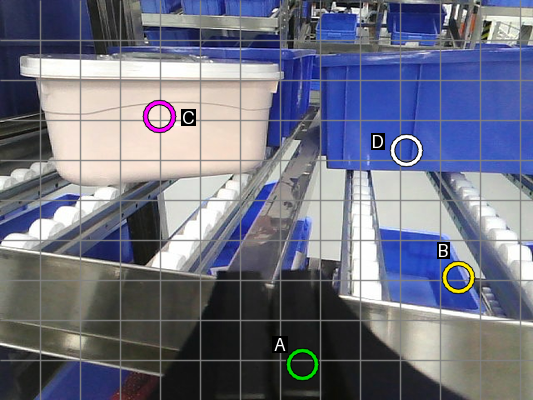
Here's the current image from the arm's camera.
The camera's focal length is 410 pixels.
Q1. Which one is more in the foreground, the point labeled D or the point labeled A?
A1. point labeled A

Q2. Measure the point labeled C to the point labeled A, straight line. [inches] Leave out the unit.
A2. 17.4

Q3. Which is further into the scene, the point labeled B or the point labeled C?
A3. point labeled B

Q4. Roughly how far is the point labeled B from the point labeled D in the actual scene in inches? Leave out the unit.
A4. 25.5

